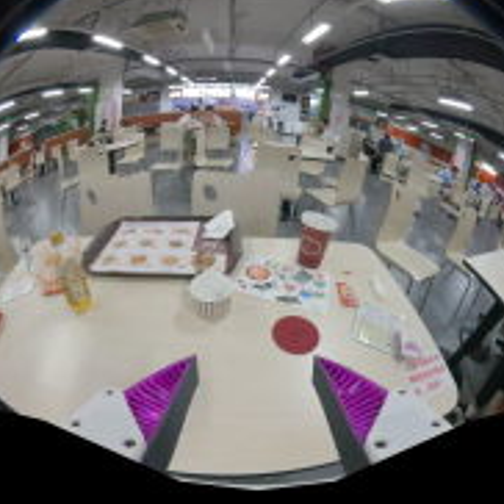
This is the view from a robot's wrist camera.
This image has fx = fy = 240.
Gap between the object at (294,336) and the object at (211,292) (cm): 8.4
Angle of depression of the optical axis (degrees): 33
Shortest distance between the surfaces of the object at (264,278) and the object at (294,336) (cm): 3.1
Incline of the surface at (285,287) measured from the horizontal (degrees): 2
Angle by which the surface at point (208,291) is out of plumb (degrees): 90
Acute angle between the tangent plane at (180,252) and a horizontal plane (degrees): 1
